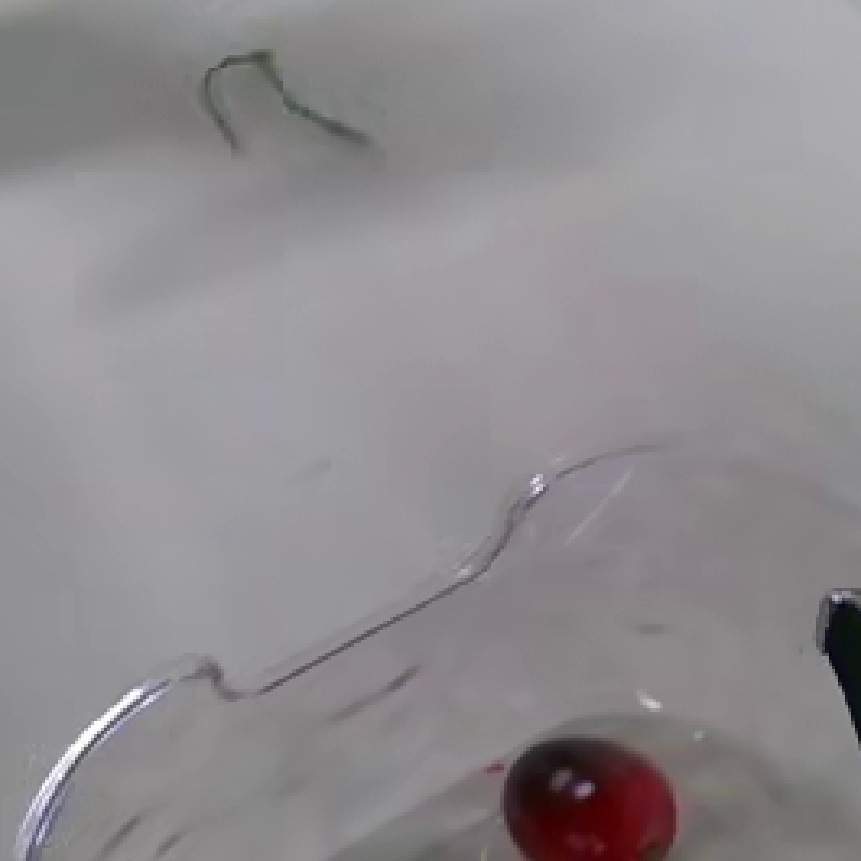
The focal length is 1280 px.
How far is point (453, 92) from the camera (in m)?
0.366
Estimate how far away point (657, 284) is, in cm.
32.3
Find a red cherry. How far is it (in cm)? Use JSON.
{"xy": [589, 804], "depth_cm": 22.2}
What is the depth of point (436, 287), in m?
0.324
